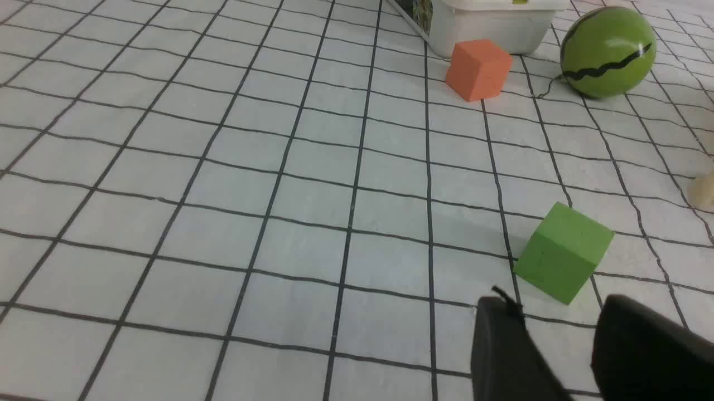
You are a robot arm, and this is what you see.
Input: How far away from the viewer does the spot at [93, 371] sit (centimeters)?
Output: 20.6
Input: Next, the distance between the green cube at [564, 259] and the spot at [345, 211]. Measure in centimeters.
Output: 12.2
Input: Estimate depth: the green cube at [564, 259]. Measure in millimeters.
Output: 261
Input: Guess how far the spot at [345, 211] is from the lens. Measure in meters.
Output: 0.297
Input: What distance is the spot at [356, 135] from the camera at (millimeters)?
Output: 354
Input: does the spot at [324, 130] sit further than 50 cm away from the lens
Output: no
